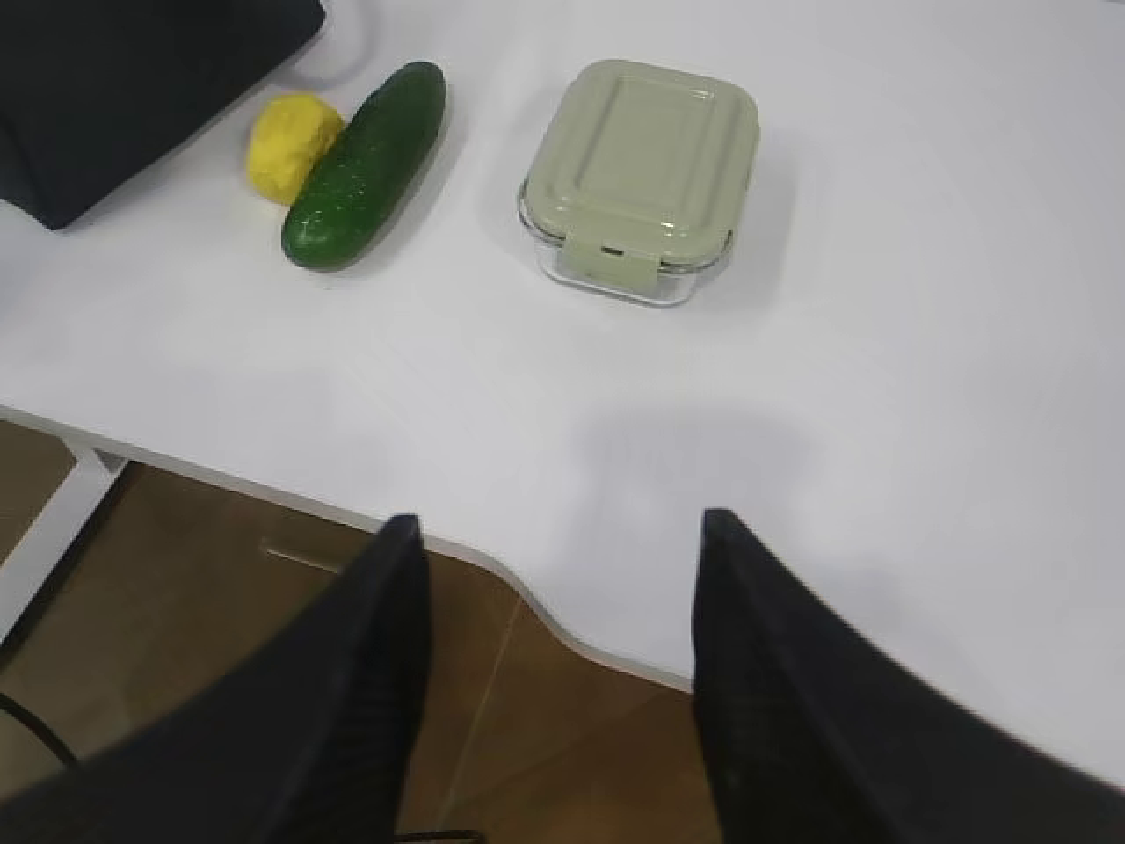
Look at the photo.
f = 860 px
If the pale green lunch box @ (638,180) and the yellow lemon were each packed in a box cut exactly to size, which box would the yellow lemon go into, the smaller box or the bigger box?
[A] the bigger box
[B] the smaller box

B

If the cucumber gets towed away from the middle of the image, which side goes last, right or left?
[A] left
[B] right

B

Along a one-metre shelf, which could you line up fewer of, end to end: the pale green lunch box @ (638,180) or the yellow lemon?
[A] the yellow lemon
[B] the pale green lunch box

B

Would the centre of the photo get closer to the yellow lemon if the yellow lemon were nudged slightly rightward?
[A] yes
[B] no

A

Sorting the image centre and the yellow lemon by x ascending, which comes first, the object or the centre?
[A] the object
[B] the centre

A

